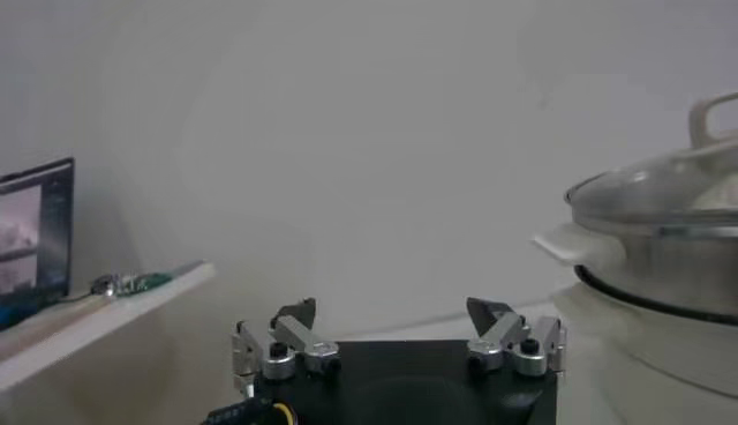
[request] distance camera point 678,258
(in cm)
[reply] Looks like 24.4 cm.
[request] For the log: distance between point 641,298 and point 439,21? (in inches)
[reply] That's roughly 19.8 in.
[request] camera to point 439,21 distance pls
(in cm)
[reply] Somewhere near 60.4 cm.
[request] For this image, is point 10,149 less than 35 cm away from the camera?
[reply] nope
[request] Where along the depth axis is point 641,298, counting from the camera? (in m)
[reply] Maybe 0.277 m.
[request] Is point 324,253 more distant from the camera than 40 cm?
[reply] yep
